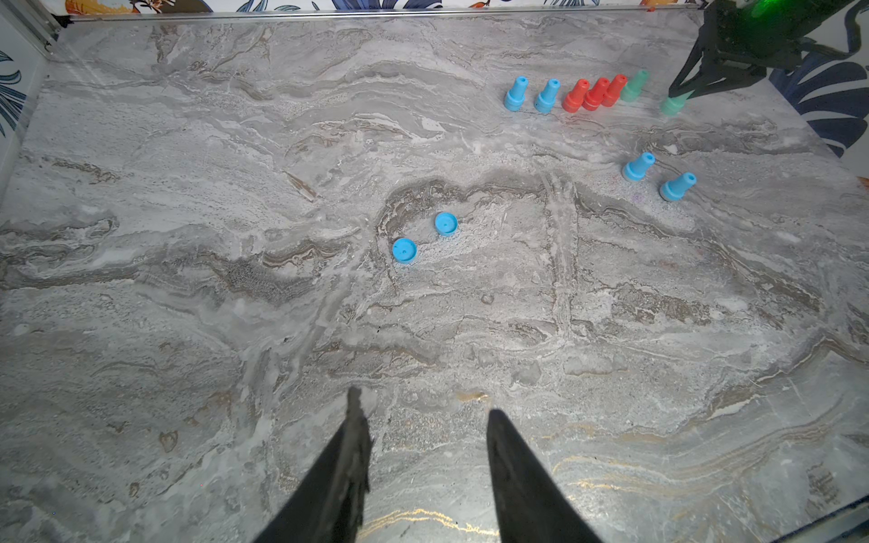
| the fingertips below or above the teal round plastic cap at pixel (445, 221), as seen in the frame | below |
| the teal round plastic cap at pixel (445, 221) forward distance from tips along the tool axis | 26.9 cm |
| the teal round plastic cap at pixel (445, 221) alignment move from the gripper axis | right: 2.0 cm and down: 3.8 cm |
